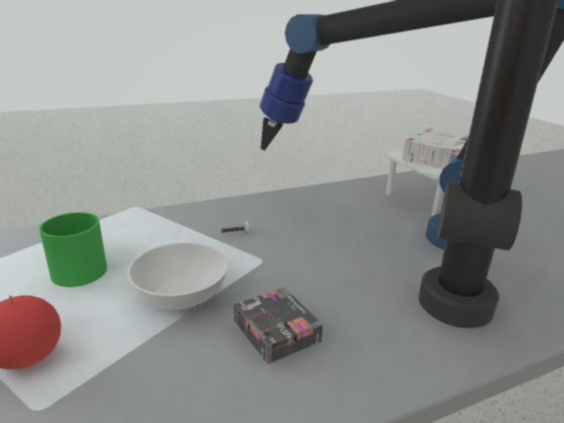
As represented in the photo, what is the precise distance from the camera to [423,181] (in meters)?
0.968

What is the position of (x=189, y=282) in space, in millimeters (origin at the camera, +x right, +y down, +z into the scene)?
(-125, 95, 588)

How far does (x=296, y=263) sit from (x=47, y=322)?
0.333 meters

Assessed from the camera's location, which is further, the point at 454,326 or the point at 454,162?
the point at 454,162

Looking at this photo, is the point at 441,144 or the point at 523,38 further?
the point at 441,144

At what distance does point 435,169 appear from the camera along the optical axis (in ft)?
2.581

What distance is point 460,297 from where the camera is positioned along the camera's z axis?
1.724 ft

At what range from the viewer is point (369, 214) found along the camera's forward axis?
2.652 feet

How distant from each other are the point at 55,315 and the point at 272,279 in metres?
0.271

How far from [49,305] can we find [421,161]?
0.640 m

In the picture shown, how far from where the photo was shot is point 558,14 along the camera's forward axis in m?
0.527

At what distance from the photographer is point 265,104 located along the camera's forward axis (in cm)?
78.4

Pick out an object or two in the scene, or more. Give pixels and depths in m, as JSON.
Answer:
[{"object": "bowl", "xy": [178, 274], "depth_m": 0.597}, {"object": "mug", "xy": [75, 250], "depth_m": 0.558}, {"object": "box", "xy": [277, 324], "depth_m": 0.485}]

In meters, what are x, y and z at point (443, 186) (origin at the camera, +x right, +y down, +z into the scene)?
(0.246, -0.038, 0.666)

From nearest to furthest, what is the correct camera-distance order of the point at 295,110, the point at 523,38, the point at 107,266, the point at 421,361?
the point at 523,38 < the point at 421,361 < the point at 107,266 < the point at 295,110

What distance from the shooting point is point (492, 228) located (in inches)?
18.71

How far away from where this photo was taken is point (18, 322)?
0.420m

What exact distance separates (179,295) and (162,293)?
0.080 meters
